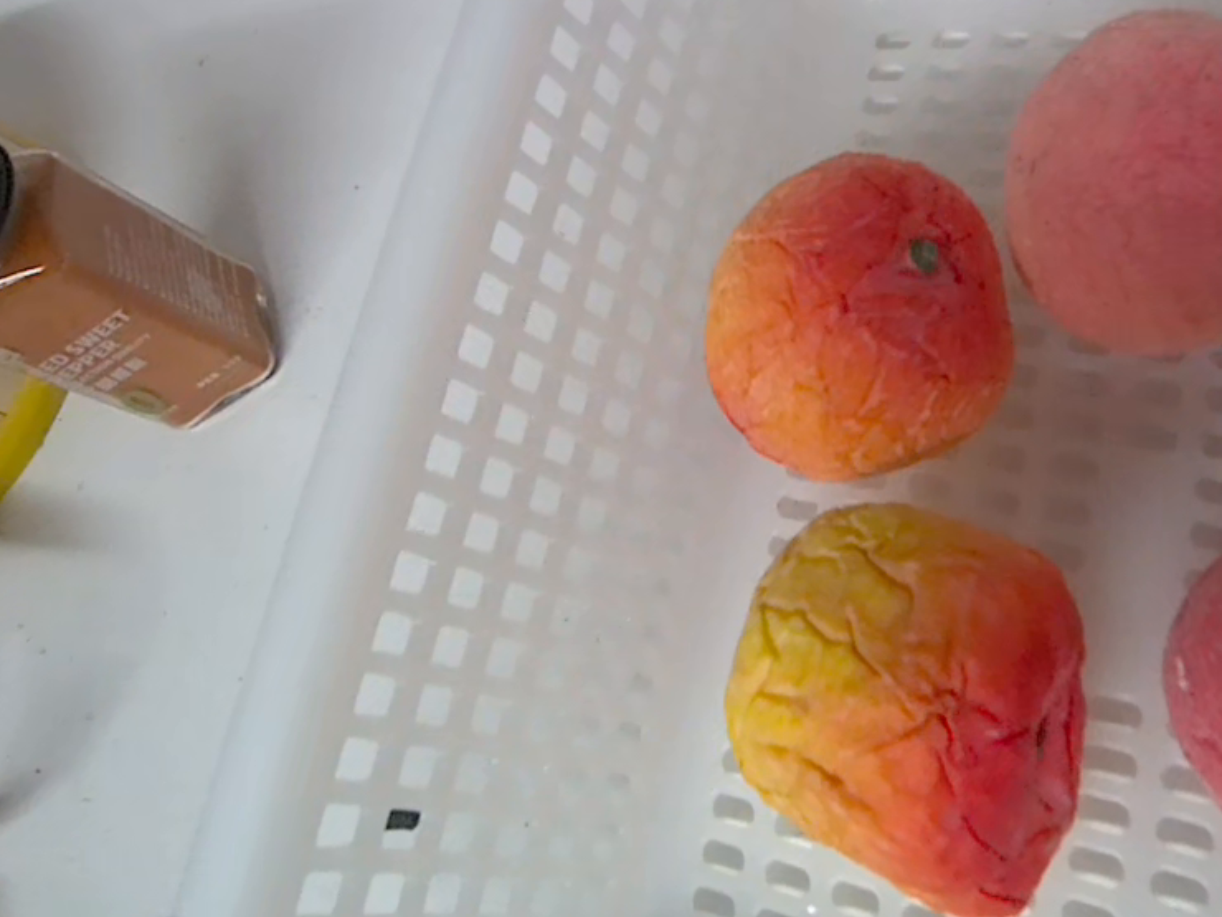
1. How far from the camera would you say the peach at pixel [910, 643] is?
190 millimeters.
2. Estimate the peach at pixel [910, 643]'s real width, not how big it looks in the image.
About 67 millimeters.
